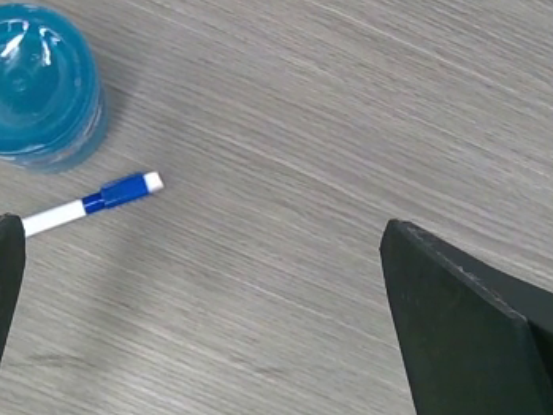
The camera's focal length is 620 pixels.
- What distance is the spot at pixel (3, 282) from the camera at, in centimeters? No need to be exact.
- approx. 13 centimeters
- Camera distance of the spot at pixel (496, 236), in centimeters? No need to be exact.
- approx. 35 centimeters
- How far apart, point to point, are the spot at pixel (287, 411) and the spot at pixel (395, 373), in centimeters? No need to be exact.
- approx. 6 centimeters
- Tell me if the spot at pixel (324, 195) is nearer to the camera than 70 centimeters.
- yes
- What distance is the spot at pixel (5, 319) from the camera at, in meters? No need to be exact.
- approx. 0.13 meters
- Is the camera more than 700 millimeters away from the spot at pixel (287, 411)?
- no
